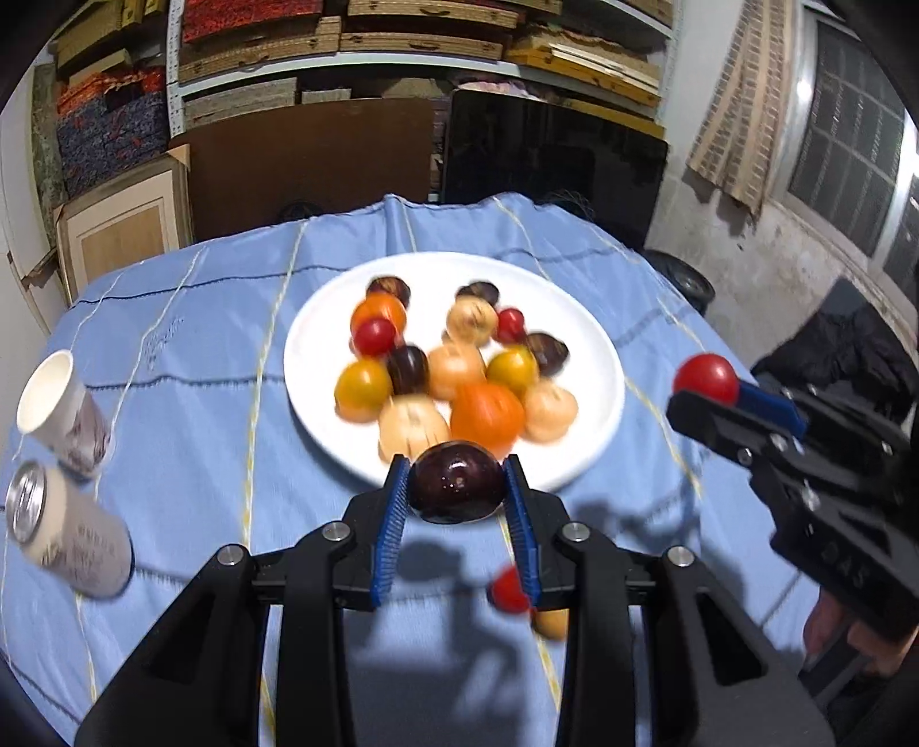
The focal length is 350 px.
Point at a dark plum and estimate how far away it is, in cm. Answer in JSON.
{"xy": [454, 482], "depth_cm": 10.1}
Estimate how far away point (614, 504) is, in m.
0.217
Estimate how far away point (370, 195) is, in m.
1.059
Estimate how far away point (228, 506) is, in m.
0.182
